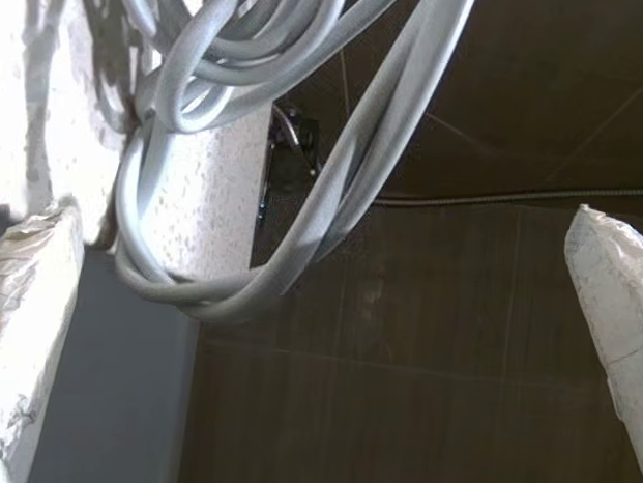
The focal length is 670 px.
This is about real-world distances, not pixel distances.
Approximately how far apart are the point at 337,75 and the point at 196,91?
606 mm

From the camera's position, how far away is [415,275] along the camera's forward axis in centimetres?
122.4

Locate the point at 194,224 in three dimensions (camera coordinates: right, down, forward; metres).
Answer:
(-0.049, -0.006, 0.253)

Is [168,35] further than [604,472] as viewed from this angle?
No

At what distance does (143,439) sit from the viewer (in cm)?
109.8

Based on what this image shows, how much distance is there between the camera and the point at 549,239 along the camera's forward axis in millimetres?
1216

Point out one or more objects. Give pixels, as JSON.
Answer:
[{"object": "coiled grey cord", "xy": [230, 53]}]

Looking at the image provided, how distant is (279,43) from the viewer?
0.501 feet

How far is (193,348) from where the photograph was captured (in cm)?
120.5

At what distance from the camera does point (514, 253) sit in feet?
4.001

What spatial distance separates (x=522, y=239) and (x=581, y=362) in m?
0.235

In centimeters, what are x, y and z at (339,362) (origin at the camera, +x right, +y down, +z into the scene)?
(2.9, 22.0, 120.8)

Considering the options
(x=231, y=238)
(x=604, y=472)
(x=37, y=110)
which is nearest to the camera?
(x=37, y=110)

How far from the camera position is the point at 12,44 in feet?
0.399

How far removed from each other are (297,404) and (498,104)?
66.9cm

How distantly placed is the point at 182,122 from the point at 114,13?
3.1 cm

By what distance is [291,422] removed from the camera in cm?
119.5

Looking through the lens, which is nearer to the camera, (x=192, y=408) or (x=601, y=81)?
(x=601, y=81)
